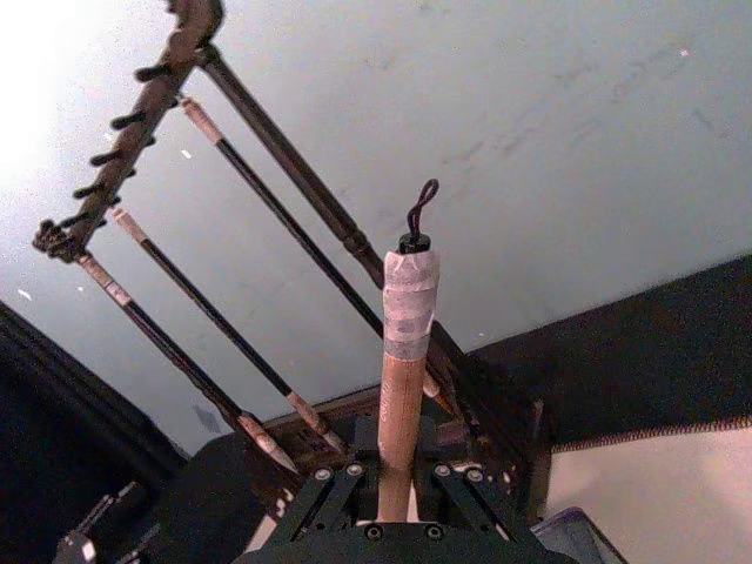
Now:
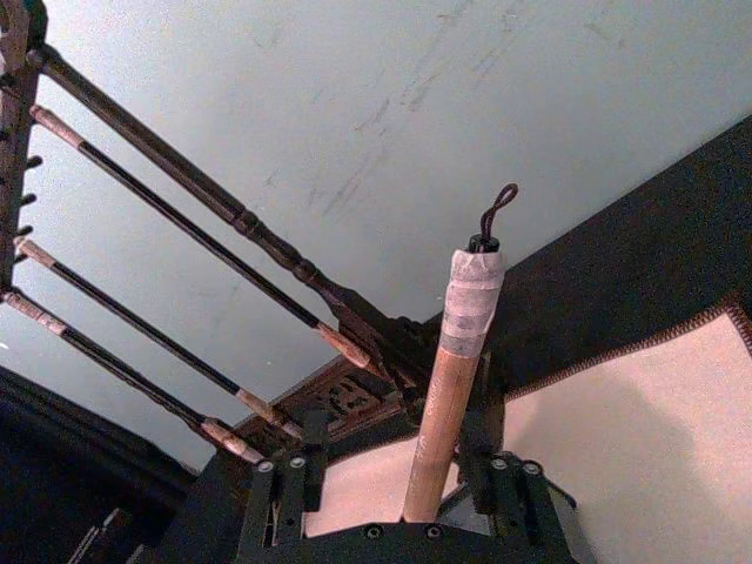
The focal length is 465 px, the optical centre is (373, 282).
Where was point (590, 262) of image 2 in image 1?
[651, 333]
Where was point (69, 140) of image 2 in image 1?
[210, 135]
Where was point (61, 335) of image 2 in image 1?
[124, 307]
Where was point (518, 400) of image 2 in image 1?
[568, 453]
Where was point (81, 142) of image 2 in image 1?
[221, 139]
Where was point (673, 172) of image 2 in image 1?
[748, 262]
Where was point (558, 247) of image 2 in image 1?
[616, 310]
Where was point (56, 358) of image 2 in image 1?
[77, 318]
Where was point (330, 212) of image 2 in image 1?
[395, 233]
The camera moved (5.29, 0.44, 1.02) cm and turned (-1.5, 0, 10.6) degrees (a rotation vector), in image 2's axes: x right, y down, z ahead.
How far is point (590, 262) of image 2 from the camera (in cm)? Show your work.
Same point in image 1: (651, 333)
Lens distortion: small
Without the rotation = (651, 333) rotated by (1.5, 0, -10.6) degrees = (654, 269)
Parallax in x = 654 − 590 = 64 px
Pixels from centre = 654 − 373 = 281 px
Depth = (focal length × move right − pixels from centre × move ahead) / parallax = (465 × 5.29 − 281 × 1.02) / 64 = (2459.85 − 286.62) / 64 = 2173.23 / 64 = 34.0 cm
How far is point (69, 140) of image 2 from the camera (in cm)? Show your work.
Same point in image 1: (210, 135)
Lens distortion: small
Without the rotation = (210, 135) rotated by (1.5, 0, -10.6) degrees = (183, 154)
Parallax in x = 183 − 69 = 114 px
Pixels from centre = 183 − 373 = -190 px
Depth = (focal length × move right − pixels from centre × move ahead) / parallax = (465 × 5.29 − (-190) × 1.02) / 114 = (2459.85 − (-193.8)) / 114 = 2653.65 / 114 = 23.3 cm
